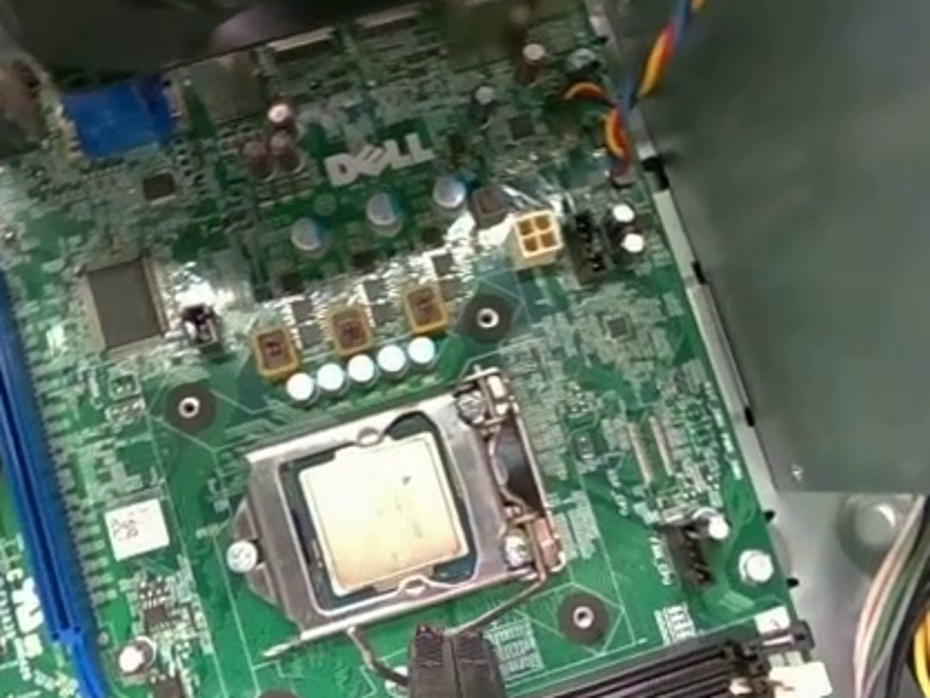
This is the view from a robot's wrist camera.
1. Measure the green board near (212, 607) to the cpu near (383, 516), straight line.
4.6 centimeters
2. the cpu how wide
3.2 centimeters
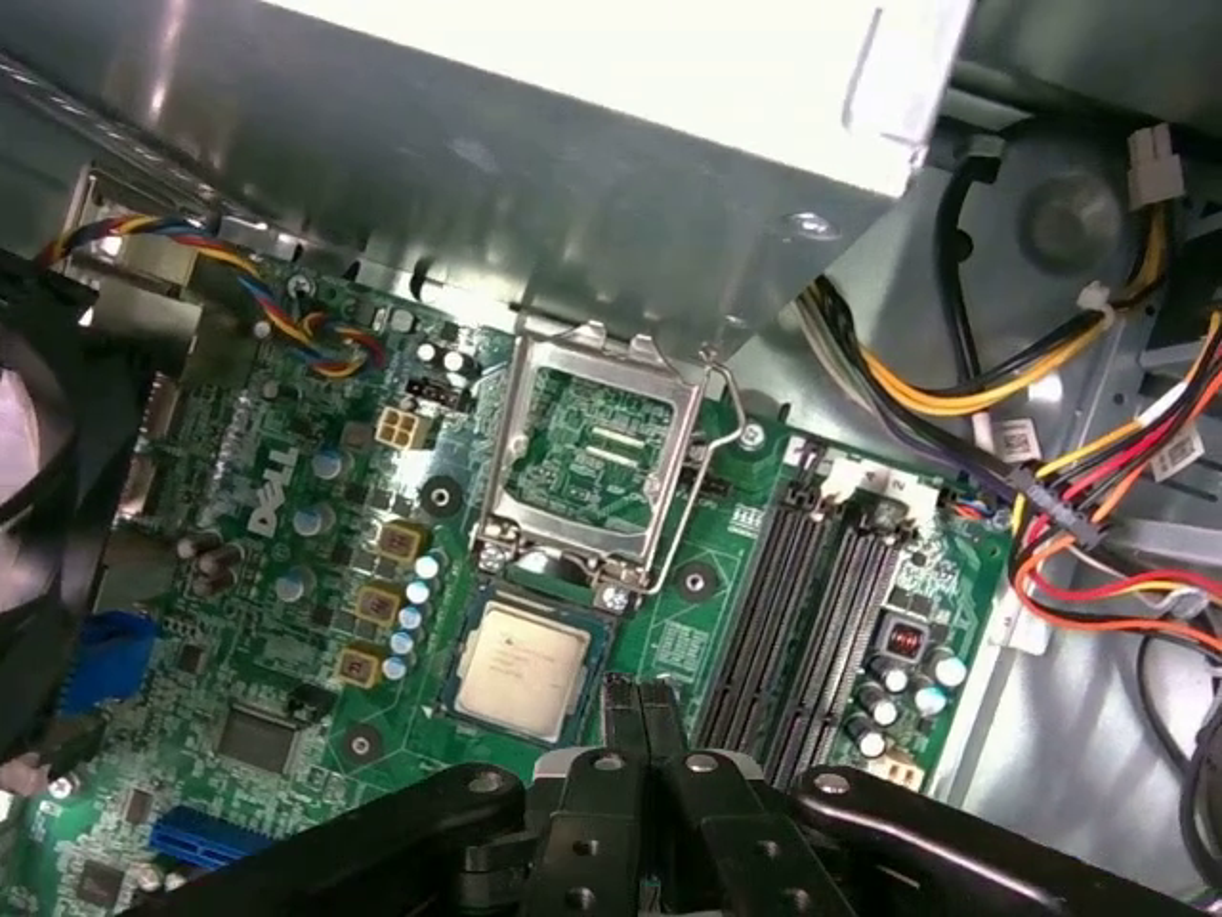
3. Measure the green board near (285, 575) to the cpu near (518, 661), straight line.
7.1 centimeters
